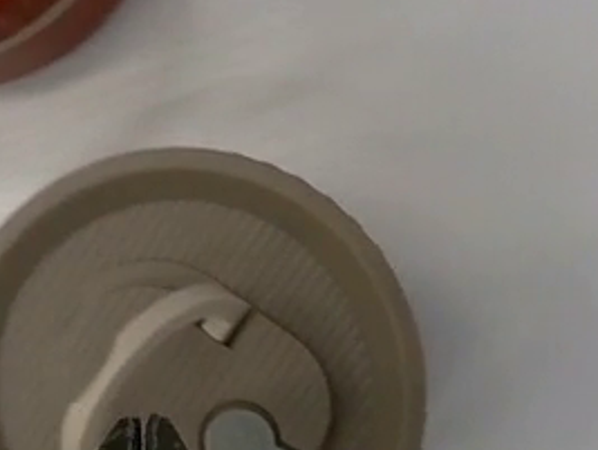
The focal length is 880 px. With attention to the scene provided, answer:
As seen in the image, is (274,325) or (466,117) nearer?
(274,325)

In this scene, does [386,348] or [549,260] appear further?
[549,260]

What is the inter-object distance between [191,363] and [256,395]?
17 millimetres

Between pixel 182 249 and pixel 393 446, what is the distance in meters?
0.066

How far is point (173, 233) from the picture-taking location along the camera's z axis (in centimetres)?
20.8

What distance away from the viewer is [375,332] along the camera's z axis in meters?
0.203

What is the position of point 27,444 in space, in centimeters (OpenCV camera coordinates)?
(-6.6, 5.4, 20.4)

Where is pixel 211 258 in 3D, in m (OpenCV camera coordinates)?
(-0.021, 0.008, 0.208)

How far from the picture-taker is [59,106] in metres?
0.268

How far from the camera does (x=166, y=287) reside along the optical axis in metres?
0.205

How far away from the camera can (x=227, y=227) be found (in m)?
0.208

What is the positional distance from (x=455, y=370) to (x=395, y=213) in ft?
0.159

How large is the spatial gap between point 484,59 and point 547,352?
0.279 ft

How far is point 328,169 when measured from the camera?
0.867 ft

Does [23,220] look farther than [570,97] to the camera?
No

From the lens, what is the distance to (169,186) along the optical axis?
206mm

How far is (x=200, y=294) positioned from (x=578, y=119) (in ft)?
0.413

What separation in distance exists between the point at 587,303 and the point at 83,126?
0.156 m

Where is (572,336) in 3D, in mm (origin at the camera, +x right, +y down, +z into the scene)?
(76, 32, 259)

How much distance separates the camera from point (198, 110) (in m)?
0.267

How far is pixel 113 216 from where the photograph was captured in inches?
8.20
